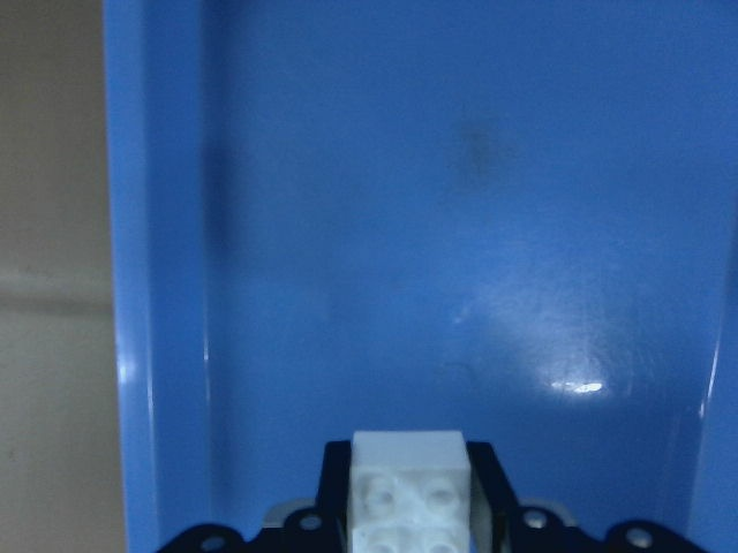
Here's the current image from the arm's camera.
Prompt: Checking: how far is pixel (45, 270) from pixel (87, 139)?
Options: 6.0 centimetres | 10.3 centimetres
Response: 6.0 centimetres

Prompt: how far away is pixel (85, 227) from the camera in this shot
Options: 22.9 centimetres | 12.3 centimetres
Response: 22.9 centimetres

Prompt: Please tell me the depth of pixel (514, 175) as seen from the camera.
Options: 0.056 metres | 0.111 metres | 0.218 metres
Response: 0.218 metres

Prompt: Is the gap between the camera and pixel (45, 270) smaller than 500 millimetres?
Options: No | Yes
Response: Yes

